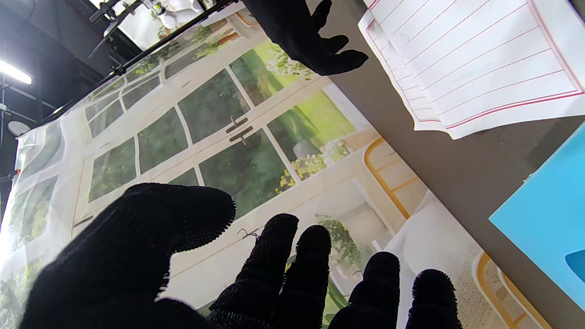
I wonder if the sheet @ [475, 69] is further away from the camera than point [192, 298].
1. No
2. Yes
1.
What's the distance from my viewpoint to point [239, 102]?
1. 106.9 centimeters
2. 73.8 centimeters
2.
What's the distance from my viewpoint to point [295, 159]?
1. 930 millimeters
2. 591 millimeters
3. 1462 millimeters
2.
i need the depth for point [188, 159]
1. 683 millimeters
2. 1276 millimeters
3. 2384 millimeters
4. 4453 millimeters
1.
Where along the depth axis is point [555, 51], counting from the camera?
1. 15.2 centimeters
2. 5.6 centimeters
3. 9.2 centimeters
1.
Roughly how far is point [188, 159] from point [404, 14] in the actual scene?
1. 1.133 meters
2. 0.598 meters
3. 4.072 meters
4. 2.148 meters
2.
